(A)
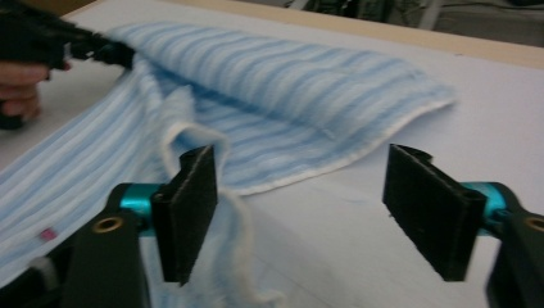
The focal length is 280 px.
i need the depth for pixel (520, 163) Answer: 18.2 cm or so.
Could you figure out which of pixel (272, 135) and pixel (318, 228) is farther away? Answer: I'd go with pixel (272, 135).
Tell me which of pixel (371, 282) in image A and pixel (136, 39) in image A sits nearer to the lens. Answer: Pixel (371, 282) in image A is in front.
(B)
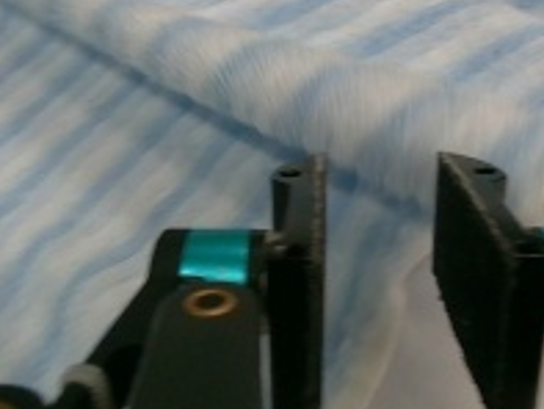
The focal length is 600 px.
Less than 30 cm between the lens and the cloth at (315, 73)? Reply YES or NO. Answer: YES
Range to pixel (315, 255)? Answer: Approximately 7.5 cm.
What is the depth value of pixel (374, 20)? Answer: Roughly 16.6 cm from the viewpoint.
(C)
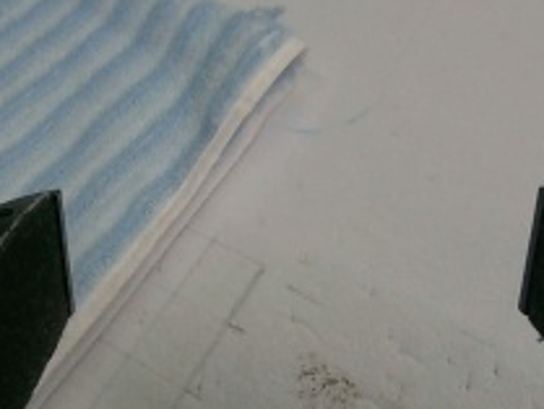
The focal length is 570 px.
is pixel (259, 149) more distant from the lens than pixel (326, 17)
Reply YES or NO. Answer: NO
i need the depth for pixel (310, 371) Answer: The camera is 16.7 cm from pixel (310, 371).
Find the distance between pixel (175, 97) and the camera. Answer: 23.3 cm from the camera.
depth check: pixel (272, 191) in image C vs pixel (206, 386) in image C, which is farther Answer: Pixel (272, 191) in image C is more distant.
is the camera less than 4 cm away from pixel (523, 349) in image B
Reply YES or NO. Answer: NO
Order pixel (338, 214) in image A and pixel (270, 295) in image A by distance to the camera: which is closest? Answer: Pixel (270, 295) in image A, it seems.
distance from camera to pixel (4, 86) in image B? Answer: It's roughly 18.0 cm from the lens.
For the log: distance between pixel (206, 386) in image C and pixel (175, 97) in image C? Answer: approx 12.2 cm
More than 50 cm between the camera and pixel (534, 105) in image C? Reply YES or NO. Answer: NO
